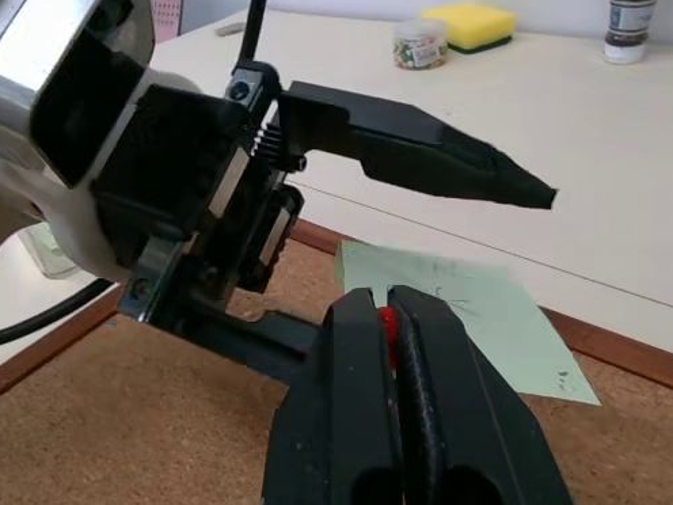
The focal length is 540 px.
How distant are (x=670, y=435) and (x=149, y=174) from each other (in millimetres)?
204

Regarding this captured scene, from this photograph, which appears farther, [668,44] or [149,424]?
[668,44]

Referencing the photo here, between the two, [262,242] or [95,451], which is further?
[95,451]

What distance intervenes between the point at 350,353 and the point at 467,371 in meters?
0.02

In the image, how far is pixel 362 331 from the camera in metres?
0.08

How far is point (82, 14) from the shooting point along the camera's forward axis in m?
0.09

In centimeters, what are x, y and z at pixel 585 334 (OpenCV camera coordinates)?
(11.1, 3.7, 23.9)

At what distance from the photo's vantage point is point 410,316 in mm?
81

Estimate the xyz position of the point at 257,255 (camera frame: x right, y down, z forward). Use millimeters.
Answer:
(-25, 1, 170)

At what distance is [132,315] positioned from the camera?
0.440ft

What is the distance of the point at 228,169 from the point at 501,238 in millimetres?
225

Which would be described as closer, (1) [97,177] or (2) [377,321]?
(2) [377,321]

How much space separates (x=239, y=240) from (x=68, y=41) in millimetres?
80

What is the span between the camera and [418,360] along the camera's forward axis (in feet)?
0.24

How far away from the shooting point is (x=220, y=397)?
0.775ft

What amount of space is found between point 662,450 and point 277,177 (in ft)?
0.56

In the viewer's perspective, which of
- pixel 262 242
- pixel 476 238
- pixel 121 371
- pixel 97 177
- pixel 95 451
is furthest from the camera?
pixel 476 238

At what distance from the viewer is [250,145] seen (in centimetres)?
14.4

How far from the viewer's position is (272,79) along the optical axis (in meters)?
0.15

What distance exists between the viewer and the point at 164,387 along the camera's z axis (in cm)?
24.6

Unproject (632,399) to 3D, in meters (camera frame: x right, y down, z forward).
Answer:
(0.118, 0.059, 0.213)

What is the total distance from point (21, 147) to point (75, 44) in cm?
2.3

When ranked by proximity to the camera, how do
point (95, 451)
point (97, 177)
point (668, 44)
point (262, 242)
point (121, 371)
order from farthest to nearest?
point (668, 44), point (121, 371), point (95, 451), point (262, 242), point (97, 177)
